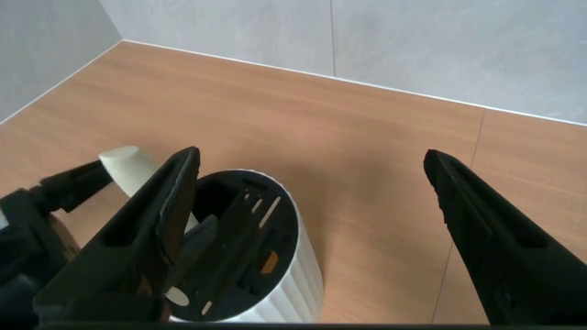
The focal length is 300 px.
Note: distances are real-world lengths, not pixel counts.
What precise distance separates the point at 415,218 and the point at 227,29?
23.72 inches

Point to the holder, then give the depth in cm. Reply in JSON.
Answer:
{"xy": [266, 247], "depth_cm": 25.9}

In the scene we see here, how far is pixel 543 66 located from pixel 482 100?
9.8 cm

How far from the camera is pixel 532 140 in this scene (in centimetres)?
50.8

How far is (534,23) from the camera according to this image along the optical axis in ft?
1.36

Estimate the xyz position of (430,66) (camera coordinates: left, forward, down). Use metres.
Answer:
(-0.248, 0.532, -0.177)

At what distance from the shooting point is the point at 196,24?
77.1cm

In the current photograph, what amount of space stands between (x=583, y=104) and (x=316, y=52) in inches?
18.15

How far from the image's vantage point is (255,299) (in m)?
0.23

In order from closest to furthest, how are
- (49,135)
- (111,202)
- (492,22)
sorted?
(492,22) → (111,202) → (49,135)

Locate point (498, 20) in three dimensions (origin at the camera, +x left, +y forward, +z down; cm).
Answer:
(-30.2, 43.1, -21.2)

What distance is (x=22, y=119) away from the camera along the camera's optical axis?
2.846 ft

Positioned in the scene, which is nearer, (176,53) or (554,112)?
(554,112)

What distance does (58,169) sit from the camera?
0.70 metres

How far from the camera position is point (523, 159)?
1.645 ft

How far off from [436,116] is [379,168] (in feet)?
0.49

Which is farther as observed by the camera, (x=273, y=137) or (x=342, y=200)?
(x=273, y=137)

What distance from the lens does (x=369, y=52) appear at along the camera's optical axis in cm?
57.4
